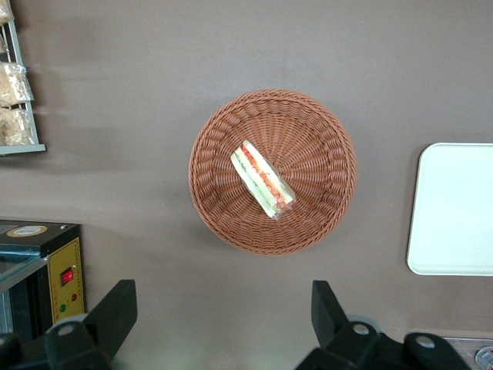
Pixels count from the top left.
On the wrist cam picture, the round reddish-brown basket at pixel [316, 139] is away from where the fingers aim, vertically, by 8 cm up.
Straight-line range from the fingertips to the sandwich: 33 cm.
To be in line with the round reddish-brown basket, the fingertips should slide 14 cm right.
The approach depth from the fingertips to the round reddish-brown basket is about 40 cm.
